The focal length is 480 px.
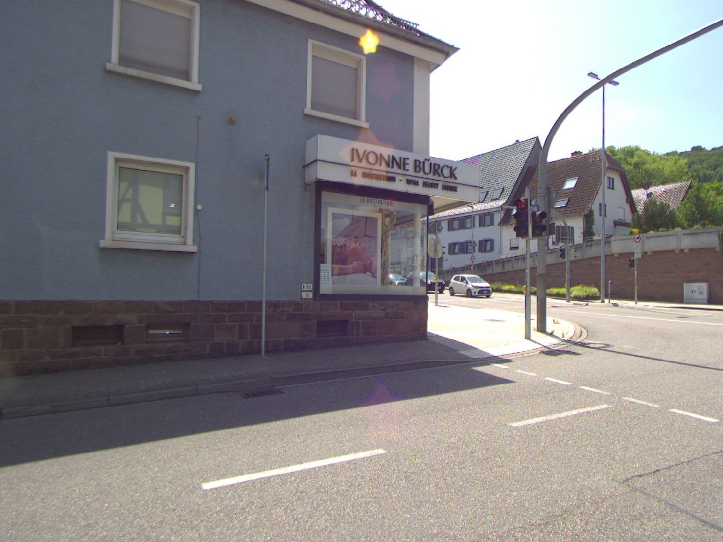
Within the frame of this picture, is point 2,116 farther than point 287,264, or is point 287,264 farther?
point 287,264

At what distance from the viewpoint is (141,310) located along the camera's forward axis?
8.08m

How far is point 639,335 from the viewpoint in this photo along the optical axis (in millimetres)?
11434

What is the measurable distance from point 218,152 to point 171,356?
3.48m

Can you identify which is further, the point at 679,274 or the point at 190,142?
the point at 679,274

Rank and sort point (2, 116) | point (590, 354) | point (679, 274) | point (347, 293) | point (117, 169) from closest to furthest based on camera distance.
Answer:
point (2, 116), point (117, 169), point (590, 354), point (347, 293), point (679, 274)

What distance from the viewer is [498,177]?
55.4 metres

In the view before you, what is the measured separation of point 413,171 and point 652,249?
1202 inches

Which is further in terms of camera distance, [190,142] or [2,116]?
[190,142]

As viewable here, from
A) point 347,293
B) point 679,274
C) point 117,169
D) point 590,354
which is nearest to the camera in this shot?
point 117,169

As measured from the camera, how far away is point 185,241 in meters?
8.43

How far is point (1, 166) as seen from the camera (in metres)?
7.30

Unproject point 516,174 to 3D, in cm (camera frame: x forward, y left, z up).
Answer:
(5341, -1755, 1052)

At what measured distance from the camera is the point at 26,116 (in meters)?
7.45

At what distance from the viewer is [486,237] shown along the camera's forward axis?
177 ft

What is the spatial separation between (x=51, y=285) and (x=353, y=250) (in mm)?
5444

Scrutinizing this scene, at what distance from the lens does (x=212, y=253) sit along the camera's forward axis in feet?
28.4

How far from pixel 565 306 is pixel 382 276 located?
1354cm

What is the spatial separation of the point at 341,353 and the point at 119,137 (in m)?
4.98

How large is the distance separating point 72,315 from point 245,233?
2.93m

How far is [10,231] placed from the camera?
7.32 metres

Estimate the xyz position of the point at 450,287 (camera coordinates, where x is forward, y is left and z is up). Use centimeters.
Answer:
(3426, -645, -118)

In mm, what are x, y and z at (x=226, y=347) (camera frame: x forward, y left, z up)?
(8724, 2372, -1296)
